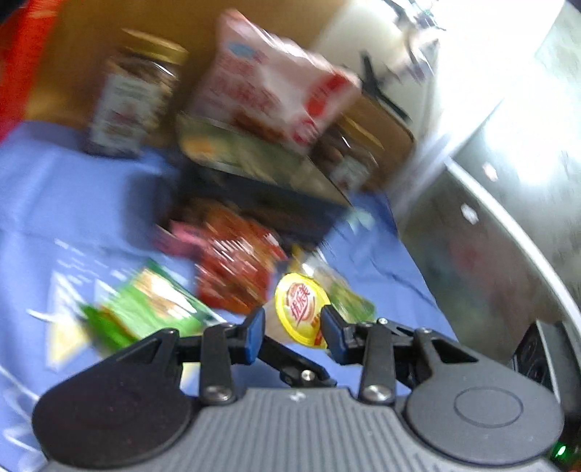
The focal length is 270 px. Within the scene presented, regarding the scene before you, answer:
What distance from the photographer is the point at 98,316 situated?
0.13m

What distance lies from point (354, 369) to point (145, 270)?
0.685 ft

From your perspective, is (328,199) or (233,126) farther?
(233,126)

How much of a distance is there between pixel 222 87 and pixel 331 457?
15.04 inches

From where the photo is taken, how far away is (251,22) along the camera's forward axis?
274 millimetres

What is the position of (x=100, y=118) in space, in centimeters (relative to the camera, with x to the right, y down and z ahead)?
(-22.8, -15.0, 22.3)

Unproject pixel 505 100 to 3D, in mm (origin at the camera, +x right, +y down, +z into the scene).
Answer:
(529, -377, 453)

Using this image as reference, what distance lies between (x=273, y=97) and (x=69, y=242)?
30.3 cm

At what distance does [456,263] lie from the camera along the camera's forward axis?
562 millimetres

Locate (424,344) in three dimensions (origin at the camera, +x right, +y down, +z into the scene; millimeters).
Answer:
(43, 32, 80)

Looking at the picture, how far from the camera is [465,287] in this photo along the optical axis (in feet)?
1.77

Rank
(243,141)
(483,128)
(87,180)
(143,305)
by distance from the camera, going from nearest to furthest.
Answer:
1. (143,305)
2. (87,180)
3. (243,141)
4. (483,128)

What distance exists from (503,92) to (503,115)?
0.07m

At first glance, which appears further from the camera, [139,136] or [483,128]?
[483,128]

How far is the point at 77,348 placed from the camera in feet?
0.38

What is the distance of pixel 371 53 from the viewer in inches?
15.52

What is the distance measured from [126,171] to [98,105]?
0.303 feet

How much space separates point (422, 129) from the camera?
597 millimetres

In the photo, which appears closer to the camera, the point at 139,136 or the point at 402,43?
the point at 139,136

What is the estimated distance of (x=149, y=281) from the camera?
0.17 metres

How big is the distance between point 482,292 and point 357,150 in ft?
1.38

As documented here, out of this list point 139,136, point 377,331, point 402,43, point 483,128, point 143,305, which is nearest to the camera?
point 377,331

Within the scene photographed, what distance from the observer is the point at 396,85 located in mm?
468
